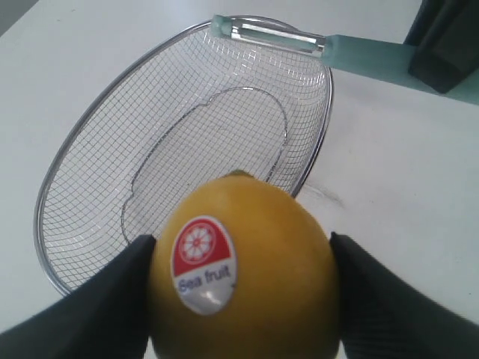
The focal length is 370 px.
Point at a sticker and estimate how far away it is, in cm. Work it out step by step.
Location: (203, 256)
Endpoints: (171, 265), (236, 265)
Span in the image = 236 - 171 = 65 px
Physical span: about 1.7 cm
Distance = focal length * physical span / span in the image = 370 * 1.7 / 65 = 9.7 cm
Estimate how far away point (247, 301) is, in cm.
9.1
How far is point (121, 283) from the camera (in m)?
0.086
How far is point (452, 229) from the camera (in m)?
0.307
